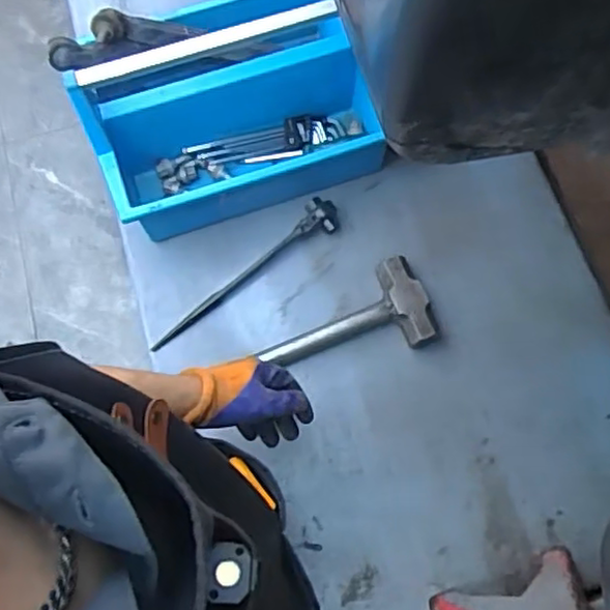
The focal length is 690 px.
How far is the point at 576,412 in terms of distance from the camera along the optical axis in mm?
864

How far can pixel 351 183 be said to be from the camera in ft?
3.159

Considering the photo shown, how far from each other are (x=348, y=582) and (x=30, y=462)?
637 mm

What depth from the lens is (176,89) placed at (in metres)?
0.858

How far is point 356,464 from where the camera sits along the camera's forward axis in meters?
0.861

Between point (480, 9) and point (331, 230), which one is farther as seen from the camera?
point (331, 230)

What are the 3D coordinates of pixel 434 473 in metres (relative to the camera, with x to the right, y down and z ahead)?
(0.159, 0.207, 0.855)

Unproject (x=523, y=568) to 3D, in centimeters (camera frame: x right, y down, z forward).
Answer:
(25.3, 30.4, 80.7)

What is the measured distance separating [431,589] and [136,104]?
0.678 m

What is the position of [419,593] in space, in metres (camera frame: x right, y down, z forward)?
(0.131, 0.330, 0.798)

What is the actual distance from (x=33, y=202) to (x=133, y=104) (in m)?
1.101

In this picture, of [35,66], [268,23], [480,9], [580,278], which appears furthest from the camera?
[35,66]

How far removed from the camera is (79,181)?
5.967 ft

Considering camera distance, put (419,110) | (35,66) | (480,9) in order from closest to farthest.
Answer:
(480,9)
(419,110)
(35,66)

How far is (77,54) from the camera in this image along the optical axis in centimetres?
86.7

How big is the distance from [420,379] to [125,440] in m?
0.651

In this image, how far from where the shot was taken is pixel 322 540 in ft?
2.693

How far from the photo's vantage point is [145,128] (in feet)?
2.922

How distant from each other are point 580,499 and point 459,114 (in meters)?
0.580

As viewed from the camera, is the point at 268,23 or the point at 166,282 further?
the point at 166,282

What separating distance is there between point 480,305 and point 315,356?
225 millimetres

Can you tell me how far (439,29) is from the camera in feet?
1.223
